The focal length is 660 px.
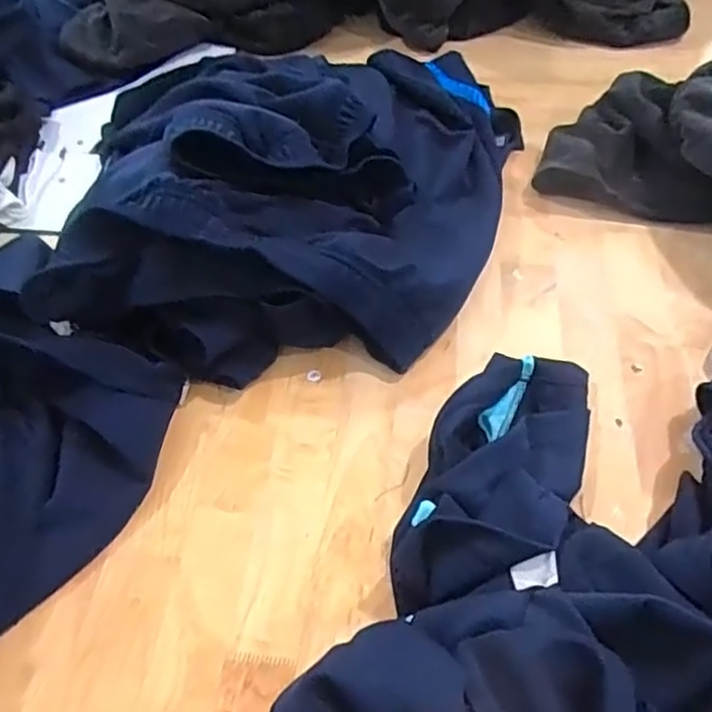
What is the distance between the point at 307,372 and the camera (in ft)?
1.94

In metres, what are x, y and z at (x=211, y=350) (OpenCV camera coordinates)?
(-0.121, -0.005, 0.552)

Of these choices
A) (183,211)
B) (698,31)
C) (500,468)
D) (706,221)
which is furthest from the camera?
(698,31)

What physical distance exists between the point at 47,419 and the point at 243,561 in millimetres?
192

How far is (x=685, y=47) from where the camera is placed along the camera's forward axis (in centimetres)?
94.1

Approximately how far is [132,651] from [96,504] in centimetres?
11.8

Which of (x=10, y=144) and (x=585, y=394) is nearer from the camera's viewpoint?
(x=585, y=394)

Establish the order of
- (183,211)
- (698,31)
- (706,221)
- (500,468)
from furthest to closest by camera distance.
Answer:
1. (698,31)
2. (706,221)
3. (183,211)
4. (500,468)

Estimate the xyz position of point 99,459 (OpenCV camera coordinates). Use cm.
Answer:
(-20.5, 8.2, 52.6)

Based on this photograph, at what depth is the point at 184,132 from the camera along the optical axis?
1.773 feet

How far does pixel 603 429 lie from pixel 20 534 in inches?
17.69

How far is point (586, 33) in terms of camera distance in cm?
94.5

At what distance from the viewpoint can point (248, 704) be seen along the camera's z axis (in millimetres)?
423

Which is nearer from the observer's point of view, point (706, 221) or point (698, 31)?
point (706, 221)

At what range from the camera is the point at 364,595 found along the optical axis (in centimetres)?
46.3

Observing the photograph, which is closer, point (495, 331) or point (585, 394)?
point (585, 394)

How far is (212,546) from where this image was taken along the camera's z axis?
1.612 ft

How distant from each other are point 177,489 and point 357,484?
143 mm

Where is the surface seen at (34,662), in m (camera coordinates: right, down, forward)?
(-0.216, 0.206, 0.443)

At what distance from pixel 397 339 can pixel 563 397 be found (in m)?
0.15

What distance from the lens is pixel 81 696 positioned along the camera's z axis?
42.9cm

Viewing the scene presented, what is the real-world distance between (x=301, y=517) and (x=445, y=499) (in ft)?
0.37

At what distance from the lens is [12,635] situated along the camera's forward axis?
1.486ft
